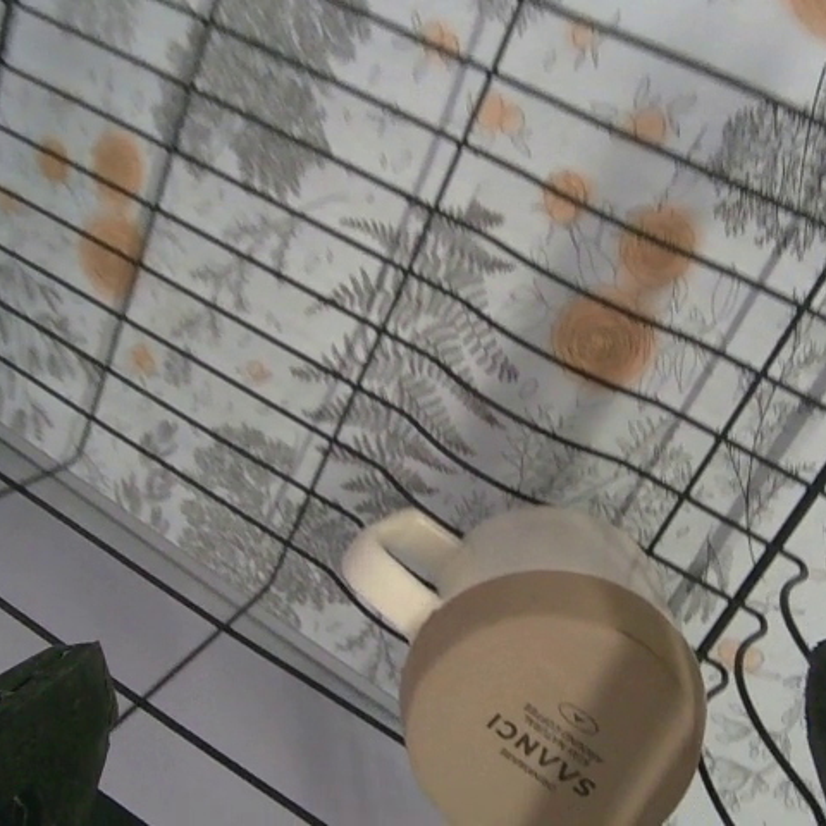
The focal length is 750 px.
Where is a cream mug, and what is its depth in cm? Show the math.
Position in the image: (551, 671)
Edge pixels: (405, 665), (697, 665)
Size in the image = 697 - 405 = 292 px
Physical size ≈ 8.4 cm
Depth = focal length × physical size / size in the image = 750 × 8.4 / 292 = 21.6 cm
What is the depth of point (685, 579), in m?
0.303
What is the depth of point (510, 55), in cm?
28.1
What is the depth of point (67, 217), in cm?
36.3
